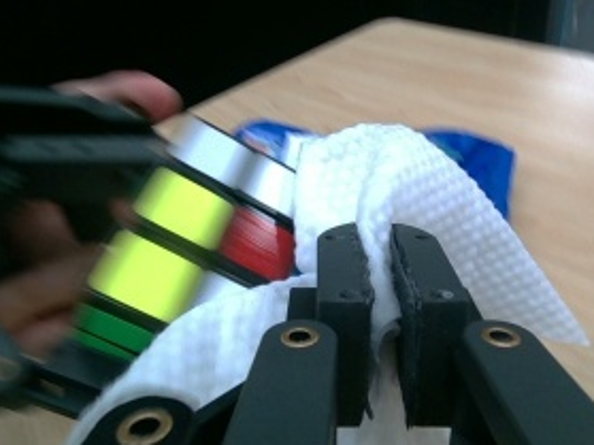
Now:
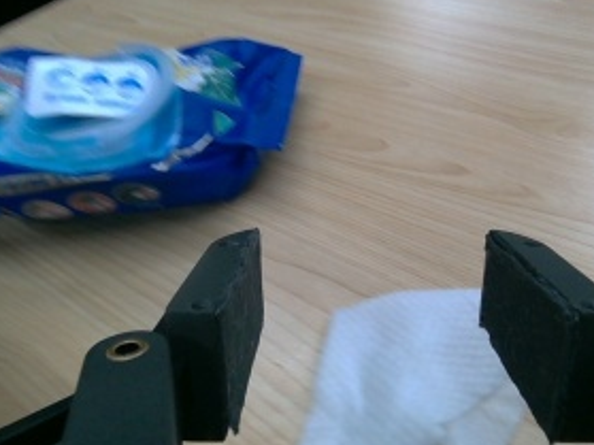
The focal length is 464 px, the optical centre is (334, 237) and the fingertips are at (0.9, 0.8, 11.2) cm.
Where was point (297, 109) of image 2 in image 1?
[512, 203]
